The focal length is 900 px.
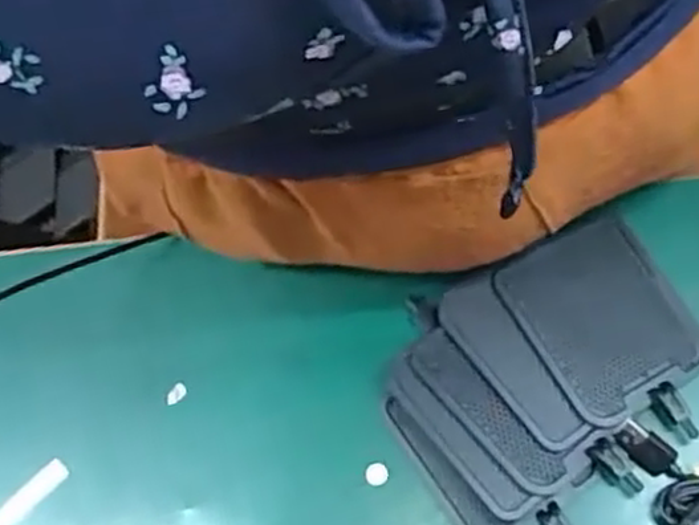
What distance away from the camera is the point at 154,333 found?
1.681 ft

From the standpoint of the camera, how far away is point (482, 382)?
1.445 feet

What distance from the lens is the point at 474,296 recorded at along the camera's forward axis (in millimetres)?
458

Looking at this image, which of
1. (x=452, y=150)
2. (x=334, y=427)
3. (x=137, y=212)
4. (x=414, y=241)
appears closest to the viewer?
(x=452, y=150)

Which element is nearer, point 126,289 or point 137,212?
point 137,212

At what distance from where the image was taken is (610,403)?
1.396 feet

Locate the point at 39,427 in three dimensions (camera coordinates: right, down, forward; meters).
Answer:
(-0.155, 0.086, 0.501)

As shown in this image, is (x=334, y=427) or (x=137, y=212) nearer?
(x=137, y=212)

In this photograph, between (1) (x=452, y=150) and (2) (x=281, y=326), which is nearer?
(1) (x=452, y=150)

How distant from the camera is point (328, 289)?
49.9cm

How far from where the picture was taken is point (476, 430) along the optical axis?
431 mm

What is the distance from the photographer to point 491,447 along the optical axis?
0.424 meters

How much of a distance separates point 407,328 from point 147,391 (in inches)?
5.59

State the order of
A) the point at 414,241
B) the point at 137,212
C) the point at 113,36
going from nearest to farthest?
the point at 113,36 < the point at 414,241 < the point at 137,212

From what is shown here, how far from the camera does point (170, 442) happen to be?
19.49 inches

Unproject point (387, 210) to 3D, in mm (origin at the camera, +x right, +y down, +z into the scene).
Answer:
(16, -21, 369)

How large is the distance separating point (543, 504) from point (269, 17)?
306 millimetres

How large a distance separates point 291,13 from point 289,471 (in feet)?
1.099

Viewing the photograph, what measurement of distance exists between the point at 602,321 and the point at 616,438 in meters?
0.060

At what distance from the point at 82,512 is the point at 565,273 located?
27.3cm

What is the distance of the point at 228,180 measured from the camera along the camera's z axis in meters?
0.369

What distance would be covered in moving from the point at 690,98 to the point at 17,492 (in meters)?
0.376

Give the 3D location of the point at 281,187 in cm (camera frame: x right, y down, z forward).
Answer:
(-2.5, -2.9, 36.9)
